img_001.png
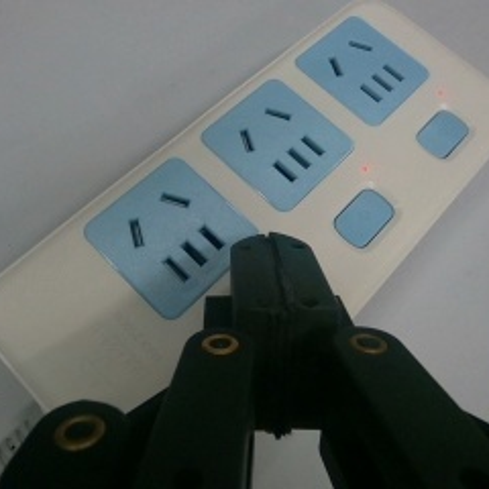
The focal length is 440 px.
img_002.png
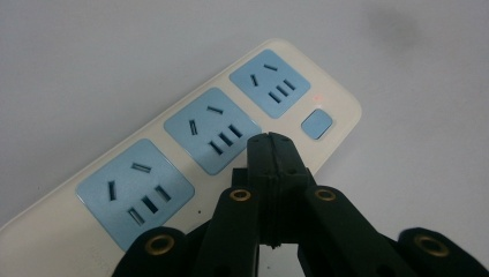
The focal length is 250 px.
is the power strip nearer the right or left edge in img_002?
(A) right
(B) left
B
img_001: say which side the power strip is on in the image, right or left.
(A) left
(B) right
B
